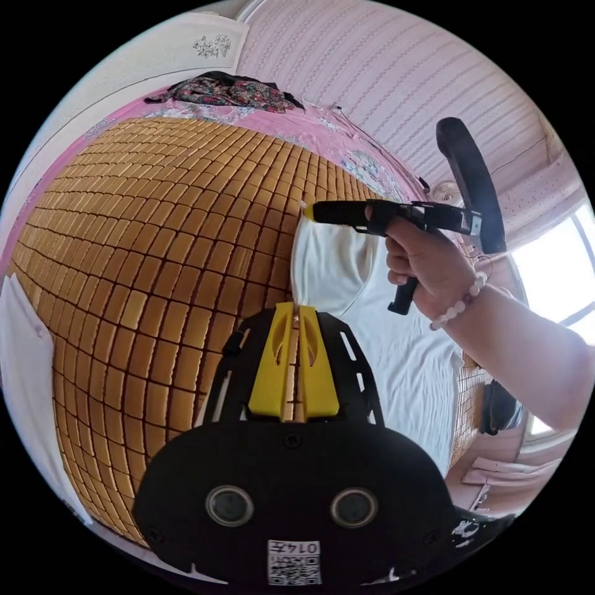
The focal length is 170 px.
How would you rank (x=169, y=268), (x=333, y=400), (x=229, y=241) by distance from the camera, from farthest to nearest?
1. (x=229, y=241)
2. (x=169, y=268)
3. (x=333, y=400)

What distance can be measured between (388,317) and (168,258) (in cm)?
35.8

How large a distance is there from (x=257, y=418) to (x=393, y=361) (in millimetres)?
292

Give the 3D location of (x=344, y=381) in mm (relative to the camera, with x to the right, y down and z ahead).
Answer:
(20, 34, 70)

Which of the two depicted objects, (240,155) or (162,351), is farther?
(240,155)

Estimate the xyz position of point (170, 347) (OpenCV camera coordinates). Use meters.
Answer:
(-0.135, 0.047, 0.151)

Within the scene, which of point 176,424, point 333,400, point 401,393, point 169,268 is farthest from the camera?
point 401,393

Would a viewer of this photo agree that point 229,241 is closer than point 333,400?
No

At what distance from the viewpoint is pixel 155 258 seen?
0.17m

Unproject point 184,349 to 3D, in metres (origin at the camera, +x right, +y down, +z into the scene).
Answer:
(-0.120, 0.049, 0.157)

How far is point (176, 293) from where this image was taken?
170 millimetres

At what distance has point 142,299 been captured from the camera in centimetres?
15.0

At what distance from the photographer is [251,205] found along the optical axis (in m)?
0.25

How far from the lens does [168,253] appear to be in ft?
0.58

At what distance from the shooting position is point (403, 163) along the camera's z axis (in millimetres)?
1095

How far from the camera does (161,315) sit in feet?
0.51

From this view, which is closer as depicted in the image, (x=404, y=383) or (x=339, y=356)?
(x=339, y=356)

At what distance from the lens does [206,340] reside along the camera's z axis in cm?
17.0

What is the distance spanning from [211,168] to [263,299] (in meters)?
0.27

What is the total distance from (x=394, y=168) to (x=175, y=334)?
131.3 centimetres

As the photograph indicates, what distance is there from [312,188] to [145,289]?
0.36 m

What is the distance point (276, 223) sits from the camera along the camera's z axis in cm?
25.7

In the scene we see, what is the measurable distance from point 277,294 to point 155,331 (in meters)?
0.15
